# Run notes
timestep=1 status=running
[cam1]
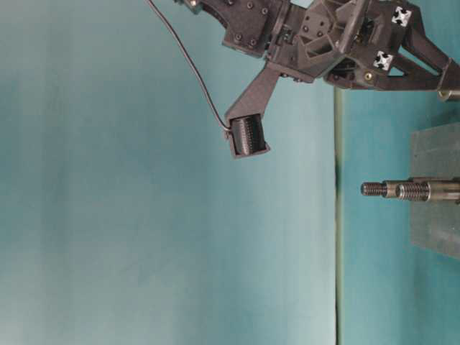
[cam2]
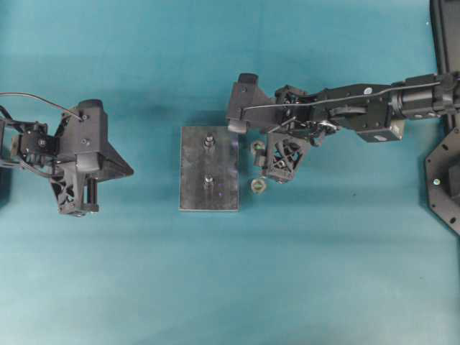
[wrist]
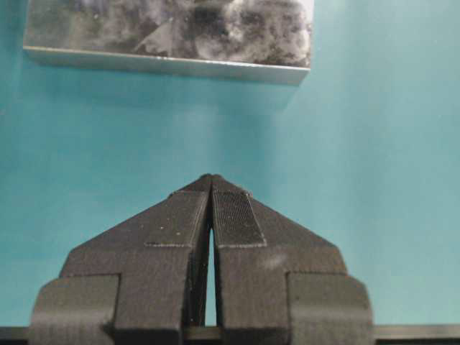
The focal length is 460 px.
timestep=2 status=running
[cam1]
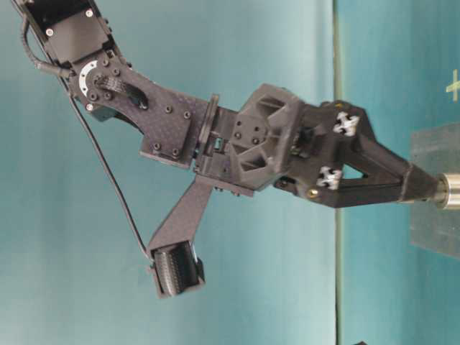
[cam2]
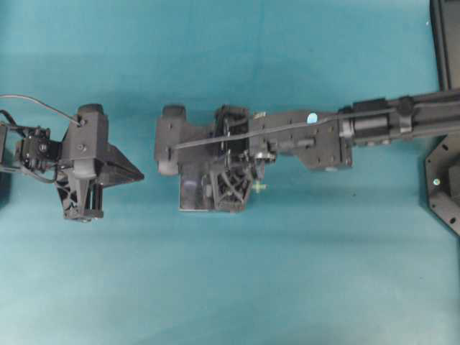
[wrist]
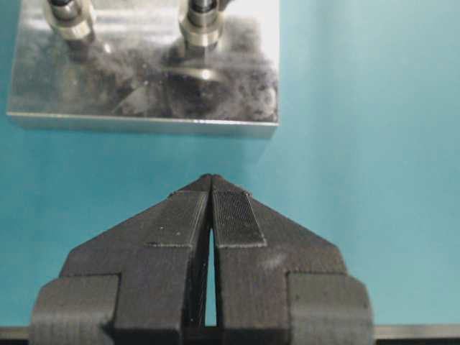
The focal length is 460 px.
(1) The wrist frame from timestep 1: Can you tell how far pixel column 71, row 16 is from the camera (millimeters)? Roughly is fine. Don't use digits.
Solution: two hundred thirty millimetres
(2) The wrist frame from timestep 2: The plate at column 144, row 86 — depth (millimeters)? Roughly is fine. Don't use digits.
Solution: two hundred forty-six millimetres
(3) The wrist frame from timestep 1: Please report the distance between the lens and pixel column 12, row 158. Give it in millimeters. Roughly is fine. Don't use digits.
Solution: two hundred thirty-nine millimetres
